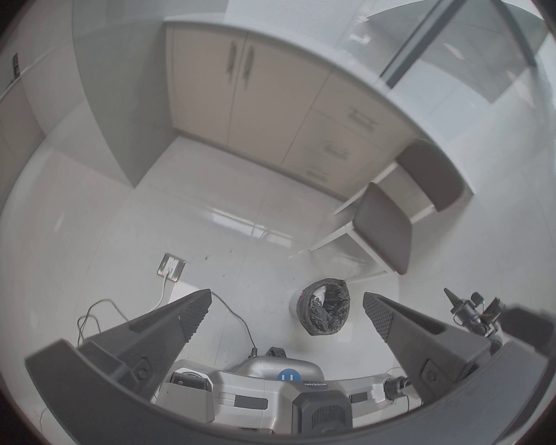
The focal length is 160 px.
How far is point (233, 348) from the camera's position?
67.0 cm

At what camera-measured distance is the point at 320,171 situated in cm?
99.5

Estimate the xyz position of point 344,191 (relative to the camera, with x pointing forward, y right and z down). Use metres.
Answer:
(1.098, 0.478, -0.219)

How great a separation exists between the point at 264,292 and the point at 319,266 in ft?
1.239

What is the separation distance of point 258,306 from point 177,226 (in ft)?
1.982

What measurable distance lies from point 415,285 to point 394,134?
3.654 feet

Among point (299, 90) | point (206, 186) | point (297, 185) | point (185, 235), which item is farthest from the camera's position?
point (297, 185)

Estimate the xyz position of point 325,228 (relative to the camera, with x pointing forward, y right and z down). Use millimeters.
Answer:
(1114, 335, 43)

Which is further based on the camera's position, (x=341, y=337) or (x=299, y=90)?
(x=341, y=337)

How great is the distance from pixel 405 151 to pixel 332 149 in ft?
1.240

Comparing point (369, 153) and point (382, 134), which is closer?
point (382, 134)

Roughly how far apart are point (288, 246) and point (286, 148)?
22.99 inches

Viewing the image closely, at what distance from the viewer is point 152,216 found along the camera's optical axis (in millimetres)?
779

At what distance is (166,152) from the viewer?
93.8 cm

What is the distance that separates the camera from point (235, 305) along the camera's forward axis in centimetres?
75.9

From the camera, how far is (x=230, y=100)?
0.687m

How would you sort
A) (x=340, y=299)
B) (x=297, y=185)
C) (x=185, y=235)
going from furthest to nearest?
(x=297, y=185)
(x=185, y=235)
(x=340, y=299)

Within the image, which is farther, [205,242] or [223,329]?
[205,242]

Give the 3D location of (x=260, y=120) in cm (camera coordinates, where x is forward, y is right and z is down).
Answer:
(76.3, -9.3, -53.5)

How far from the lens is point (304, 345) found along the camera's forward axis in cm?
77.4

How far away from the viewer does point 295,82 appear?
555 mm

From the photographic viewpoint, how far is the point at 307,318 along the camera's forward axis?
60.2 cm

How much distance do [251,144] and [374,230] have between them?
2.702ft
